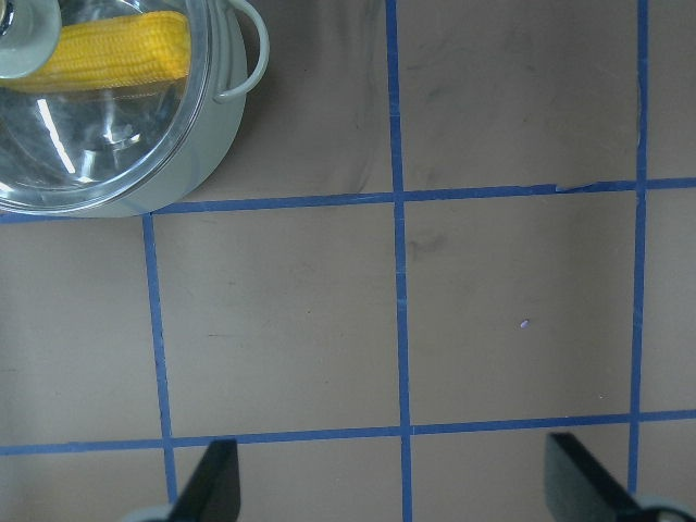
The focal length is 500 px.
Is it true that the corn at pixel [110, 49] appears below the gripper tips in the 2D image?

No.

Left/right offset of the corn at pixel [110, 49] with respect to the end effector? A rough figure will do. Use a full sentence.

The TCP must translate sideways to align with the corn at pixel [110, 49], by 20 cm to the left.

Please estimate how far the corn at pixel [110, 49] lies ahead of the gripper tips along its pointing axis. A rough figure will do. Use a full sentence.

Along the tool axis, the corn at pixel [110, 49] sits beyond the tool tip by 24 cm.

